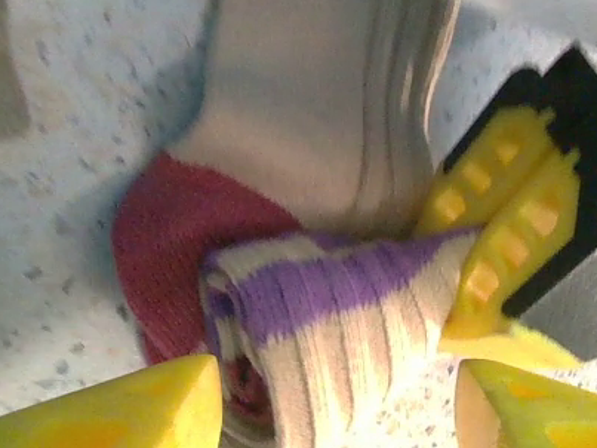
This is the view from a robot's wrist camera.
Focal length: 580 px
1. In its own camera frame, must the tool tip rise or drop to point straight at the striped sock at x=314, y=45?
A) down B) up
B
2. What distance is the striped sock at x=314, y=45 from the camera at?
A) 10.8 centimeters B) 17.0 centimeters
B
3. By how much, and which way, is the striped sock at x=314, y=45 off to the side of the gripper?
Left 0.7 centimeters
